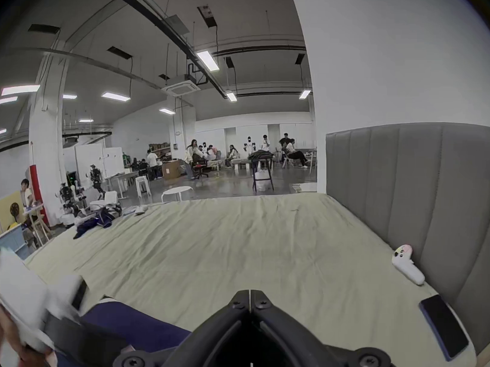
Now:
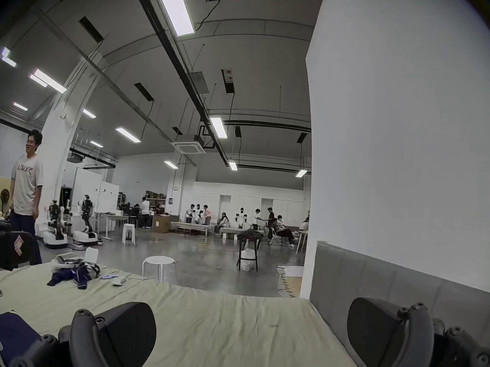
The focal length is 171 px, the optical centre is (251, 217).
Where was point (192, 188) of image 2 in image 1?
[194, 129]
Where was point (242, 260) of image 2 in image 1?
[257, 181]
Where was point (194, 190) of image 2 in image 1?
[196, 130]
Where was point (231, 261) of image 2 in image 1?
[246, 187]
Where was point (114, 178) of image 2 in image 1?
[114, 143]
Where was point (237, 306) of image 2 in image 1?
[256, 202]
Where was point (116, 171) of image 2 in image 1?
[113, 137]
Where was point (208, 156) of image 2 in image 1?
[203, 93]
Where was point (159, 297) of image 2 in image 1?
[181, 210]
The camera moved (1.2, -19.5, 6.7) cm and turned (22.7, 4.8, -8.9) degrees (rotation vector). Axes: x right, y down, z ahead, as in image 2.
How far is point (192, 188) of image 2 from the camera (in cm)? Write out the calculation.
In image 1: (194, 129)
Lens distortion: too large to triangulate
Depth ≈ 884.4 cm
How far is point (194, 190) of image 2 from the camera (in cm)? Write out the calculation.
In image 1: (196, 130)
Lens distortion: too large to triangulate
Depth ≈ 883.8 cm
